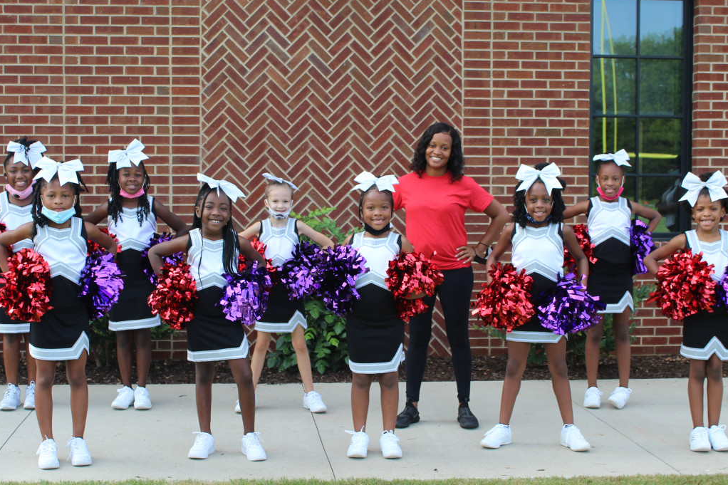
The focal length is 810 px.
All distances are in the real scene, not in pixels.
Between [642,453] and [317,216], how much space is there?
3.27 metres

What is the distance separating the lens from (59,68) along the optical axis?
275 inches

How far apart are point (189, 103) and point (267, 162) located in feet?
2.79

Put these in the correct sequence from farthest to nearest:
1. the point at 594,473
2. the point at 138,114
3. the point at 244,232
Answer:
1. the point at 138,114
2. the point at 244,232
3. the point at 594,473

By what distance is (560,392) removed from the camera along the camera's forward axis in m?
4.85

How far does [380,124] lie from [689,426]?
3.57 meters

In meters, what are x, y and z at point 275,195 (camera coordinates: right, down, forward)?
(-0.58, -0.31, 5.29)

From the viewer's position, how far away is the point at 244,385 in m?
4.53

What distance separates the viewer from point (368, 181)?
15.2ft

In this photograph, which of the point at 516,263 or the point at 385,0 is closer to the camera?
the point at 516,263

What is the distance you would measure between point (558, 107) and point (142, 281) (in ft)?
13.4

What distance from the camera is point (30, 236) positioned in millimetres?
4492

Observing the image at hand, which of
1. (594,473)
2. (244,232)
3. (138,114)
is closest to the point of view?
(594,473)

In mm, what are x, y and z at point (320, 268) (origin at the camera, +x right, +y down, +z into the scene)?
(-243, 148, 4558)

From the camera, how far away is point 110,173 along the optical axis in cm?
566

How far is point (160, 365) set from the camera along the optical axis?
277 inches

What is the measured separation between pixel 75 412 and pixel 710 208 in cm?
385

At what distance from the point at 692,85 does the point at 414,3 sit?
274cm

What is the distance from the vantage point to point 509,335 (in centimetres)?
484

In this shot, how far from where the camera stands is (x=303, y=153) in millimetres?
7235

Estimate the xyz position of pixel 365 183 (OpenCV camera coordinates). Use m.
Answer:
(0.01, -0.34, 4.62)

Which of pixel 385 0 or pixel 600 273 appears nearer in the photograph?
pixel 600 273

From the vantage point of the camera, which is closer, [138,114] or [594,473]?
[594,473]
